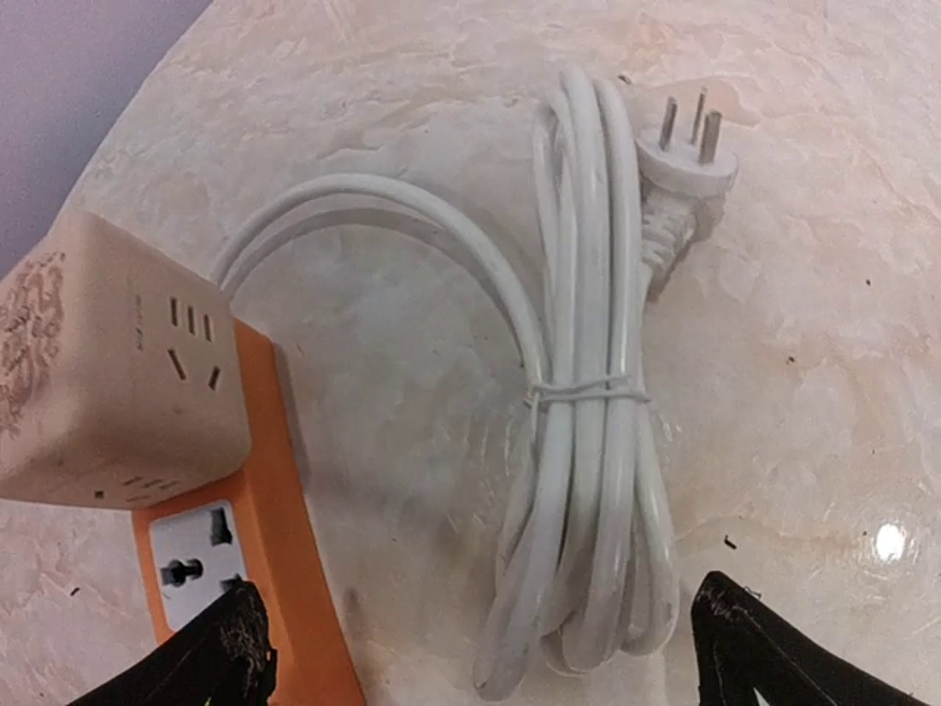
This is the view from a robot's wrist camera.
Input: If a card slides sideways across the lens and the beige cube socket is still visible after the orange power strip is hidden, which side did the card come from, left or right?
Output: Right
Input: From the camera's view, which side of the orange power strip should you push, right or left, to slide it toward the beige cube socket?
Output: Right
Input: Which direction should the beige cube socket be pushed, toward the camera or away from the camera, so it ends up the same distance from the lens as the orange power strip?
Output: Away from the camera
